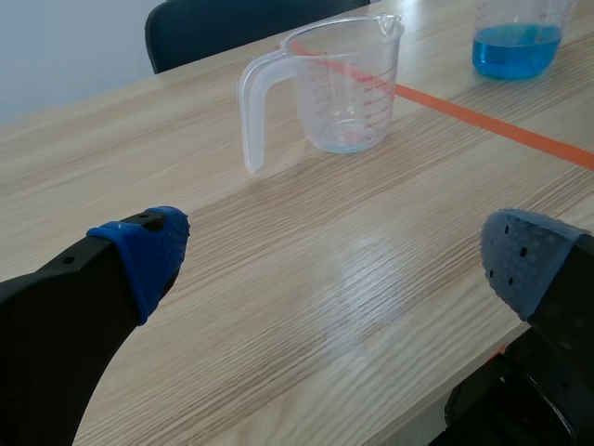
the blue solution width - 5.1 cm
range to the blue solution - 34.4 cm
